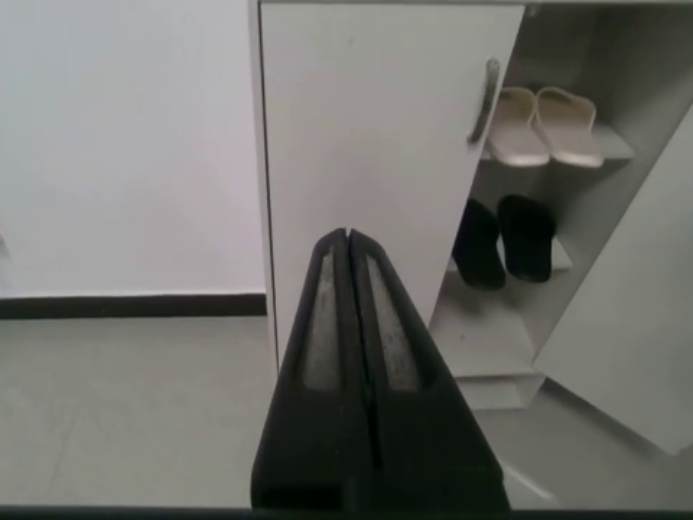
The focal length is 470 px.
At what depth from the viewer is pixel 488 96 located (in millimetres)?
552

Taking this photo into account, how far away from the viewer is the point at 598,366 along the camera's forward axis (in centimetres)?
91.2

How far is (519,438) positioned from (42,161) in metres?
1.161

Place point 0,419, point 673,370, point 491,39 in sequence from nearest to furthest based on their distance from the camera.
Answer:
point 491,39, point 673,370, point 0,419

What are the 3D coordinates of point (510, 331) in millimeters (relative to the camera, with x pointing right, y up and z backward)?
(361, -159, -1083)

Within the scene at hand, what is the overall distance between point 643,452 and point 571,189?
635 millimetres

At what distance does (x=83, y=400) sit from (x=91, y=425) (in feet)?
0.225

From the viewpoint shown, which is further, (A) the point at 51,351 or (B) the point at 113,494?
(A) the point at 51,351

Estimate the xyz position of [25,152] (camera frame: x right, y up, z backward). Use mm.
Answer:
(-616, 207, -861)

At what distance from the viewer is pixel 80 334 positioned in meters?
1.145

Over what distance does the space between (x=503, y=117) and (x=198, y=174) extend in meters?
0.573

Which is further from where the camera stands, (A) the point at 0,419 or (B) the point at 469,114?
(A) the point at 0,419

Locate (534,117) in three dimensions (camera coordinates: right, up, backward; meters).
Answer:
(0.289, 0.220, -0.759)

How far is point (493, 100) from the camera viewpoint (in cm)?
55.6

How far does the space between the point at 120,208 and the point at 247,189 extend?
0.276 m

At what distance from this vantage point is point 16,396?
3.361 ft

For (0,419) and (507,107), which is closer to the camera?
(507,107)

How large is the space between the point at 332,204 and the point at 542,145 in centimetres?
32.4

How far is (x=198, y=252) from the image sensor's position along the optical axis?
108.2 centimetres

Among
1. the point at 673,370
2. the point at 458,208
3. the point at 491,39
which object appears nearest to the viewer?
the point at 491,39

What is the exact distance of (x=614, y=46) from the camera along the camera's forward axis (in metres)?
0.791

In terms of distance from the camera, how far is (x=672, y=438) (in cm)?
89.5

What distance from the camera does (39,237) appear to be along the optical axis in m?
1.000
